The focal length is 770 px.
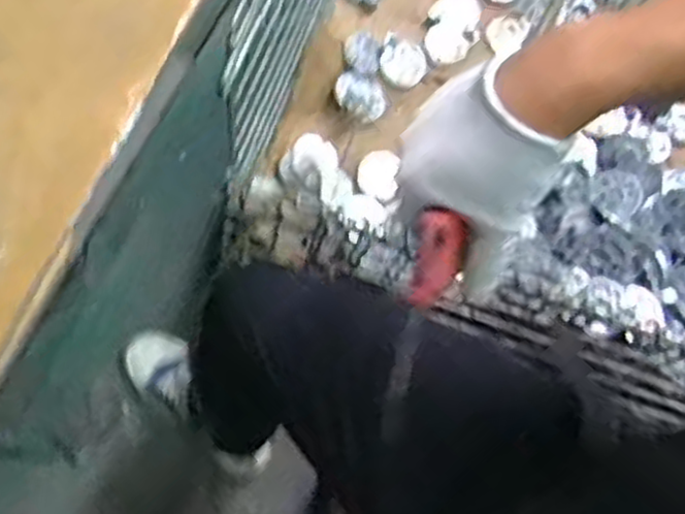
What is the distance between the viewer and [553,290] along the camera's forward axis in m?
0.881

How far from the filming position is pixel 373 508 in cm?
60.3

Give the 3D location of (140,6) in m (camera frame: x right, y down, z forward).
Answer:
(-0.127, -0.158, 0.463)

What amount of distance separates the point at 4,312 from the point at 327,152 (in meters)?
0.751

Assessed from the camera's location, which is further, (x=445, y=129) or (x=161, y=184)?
(x=161, y=184)

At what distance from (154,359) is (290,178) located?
332 millimetres

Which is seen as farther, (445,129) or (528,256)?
(528,256)

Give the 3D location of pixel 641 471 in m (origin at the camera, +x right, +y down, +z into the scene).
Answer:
(0.182, 0.132, 0.528)

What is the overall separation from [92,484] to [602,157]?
876 mm

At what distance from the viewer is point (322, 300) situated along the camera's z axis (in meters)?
0.715

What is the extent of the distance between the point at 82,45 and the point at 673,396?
829mm

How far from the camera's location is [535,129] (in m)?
0.393

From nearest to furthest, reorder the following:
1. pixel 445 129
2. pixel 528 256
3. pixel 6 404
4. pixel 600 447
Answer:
1. pixel 445 129
2. pixel 600 447
3. pixel 528 256
4. pixel 6 404

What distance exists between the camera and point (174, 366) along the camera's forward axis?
3.642ft

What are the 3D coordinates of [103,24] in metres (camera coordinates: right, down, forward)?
(-0.151, -0.148, 0.463)

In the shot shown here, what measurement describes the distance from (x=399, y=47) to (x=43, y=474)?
82.2 cm

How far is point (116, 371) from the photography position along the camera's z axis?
112.5cm

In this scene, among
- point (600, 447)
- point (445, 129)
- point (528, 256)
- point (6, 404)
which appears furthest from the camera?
point (6, 404)

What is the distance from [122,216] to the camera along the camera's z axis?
112.7 centimetres

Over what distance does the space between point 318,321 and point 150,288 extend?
519 mm

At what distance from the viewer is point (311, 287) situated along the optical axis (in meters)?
0.726

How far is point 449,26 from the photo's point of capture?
47.63 inches

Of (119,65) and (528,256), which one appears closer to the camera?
(119,65)
